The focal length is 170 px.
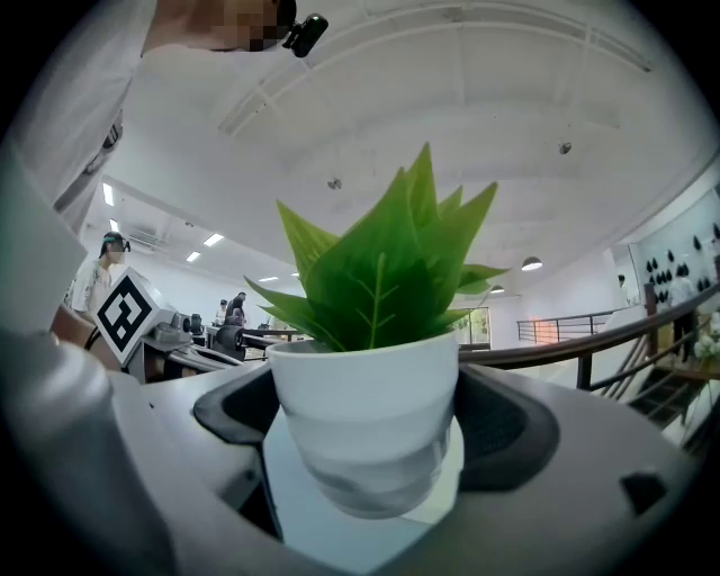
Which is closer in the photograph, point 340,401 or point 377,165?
point 340,401

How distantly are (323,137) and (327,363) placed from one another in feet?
9.619

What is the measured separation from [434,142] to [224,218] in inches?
122.55

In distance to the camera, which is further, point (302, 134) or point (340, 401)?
point (302, 134)

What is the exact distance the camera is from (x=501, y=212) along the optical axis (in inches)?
121.95

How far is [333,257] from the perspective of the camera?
6.5 centimetres

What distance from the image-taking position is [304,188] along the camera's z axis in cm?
285.5

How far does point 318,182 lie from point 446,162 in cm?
227.4

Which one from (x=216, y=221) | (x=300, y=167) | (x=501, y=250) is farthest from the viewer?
(x=501, y=250)

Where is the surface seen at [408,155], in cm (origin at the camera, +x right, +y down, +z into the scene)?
(66.9, -205.2, 229.9)

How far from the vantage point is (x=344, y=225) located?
4.098 metres

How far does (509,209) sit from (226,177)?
5175 mm

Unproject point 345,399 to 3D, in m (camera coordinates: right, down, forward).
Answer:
(-0.007, 0.039, 0.050)

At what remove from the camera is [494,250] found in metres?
4.424

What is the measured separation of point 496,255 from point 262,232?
6.194 meters

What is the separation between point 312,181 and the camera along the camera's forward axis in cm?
277.0

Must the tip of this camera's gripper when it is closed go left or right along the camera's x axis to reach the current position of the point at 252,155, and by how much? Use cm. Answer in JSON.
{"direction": "left", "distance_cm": 164.1}

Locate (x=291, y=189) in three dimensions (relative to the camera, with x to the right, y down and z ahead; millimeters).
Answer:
(-1309, -1648, 2599)

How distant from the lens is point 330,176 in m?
2.680

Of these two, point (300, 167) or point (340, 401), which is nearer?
point (340, 401)

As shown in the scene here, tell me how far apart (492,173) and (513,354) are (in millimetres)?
3404

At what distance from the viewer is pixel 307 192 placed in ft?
9.656

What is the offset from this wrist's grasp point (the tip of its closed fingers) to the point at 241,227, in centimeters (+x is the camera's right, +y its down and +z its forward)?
(-166.6, -80.1, 179.2)

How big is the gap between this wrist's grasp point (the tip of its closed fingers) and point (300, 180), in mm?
3460

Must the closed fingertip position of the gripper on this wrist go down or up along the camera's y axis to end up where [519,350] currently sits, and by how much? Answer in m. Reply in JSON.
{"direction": "down", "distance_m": 0.200}

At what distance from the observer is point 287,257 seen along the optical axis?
2710 millimetres

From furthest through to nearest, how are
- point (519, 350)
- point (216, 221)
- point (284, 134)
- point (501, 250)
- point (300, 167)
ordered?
point (501, 250) → point (300, 167) → point (284, 134) → point (216, 221) → point (519, 350)
